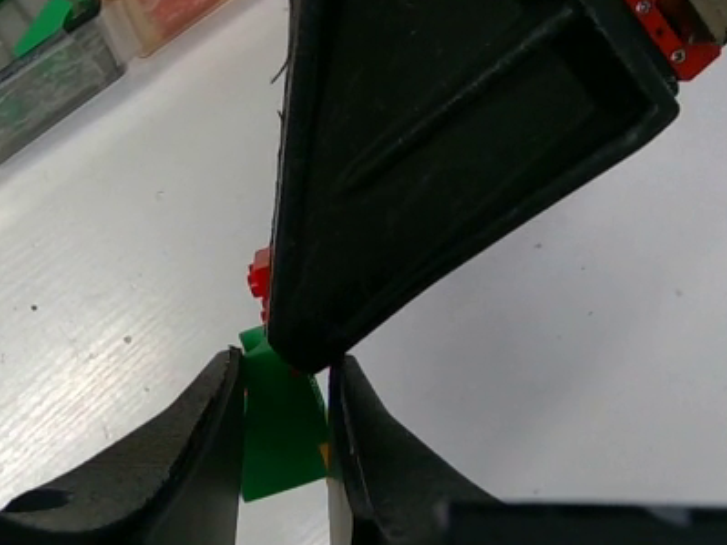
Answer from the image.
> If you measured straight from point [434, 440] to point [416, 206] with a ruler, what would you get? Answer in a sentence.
I get 7.9 inches.
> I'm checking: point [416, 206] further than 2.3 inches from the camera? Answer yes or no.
yes
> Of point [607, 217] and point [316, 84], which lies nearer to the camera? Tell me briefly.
Point [316, 84], I think.
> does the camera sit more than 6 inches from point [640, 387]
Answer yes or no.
yes
